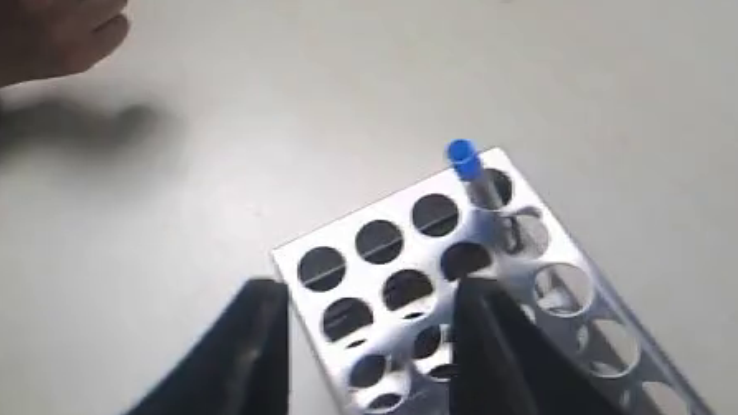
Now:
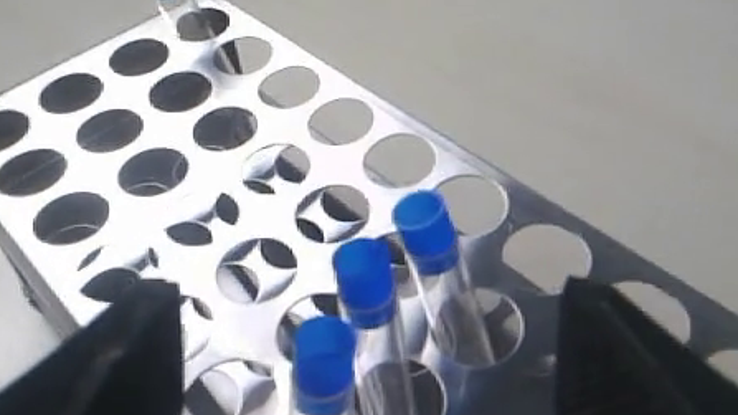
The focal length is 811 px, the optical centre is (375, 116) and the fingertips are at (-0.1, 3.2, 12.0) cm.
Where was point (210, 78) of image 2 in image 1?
[492, 254]
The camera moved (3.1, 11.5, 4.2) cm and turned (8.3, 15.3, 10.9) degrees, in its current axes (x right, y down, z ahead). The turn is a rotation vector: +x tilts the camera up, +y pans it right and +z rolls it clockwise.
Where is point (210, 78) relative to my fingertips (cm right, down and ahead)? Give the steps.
In image 1: (492, 254)
Lens distortion: small
Without the rotation = (492, 254) rotated by (-8.3, -15.3, -10.9) degrees = (312, 373)
Parallax in y = 373 − 78 = 295 px
Pixels from centre = 373 − 116 = 257 px
Depth = (focal length × move down − pixels from centre × move ahead) ÷ parallax = (811 × 11.5 − 257 × 4.2) ÷ 295 = (9326.5 − 1079.4) ÷ 295 = 8247.1 ÷ 295 = 28.0 cm
Right of the camera = (x − centre x) × depth ÷ focal length = (210 − 375) × 28.0 ÷ 811 = -5.7 cm
Down from the camera = (y − centre y) × depth ÷ focal length = (78 − 116) × 28.0 ÷ 811 = -1.3 cm
From the fingertips = (right, down, depth) − fingertips = (-5.7, -1.3, 28.0) − (-0.1, 3.2, 12.0) = (-5.6, -4.5, 16.0) cm
Between the fingers? no
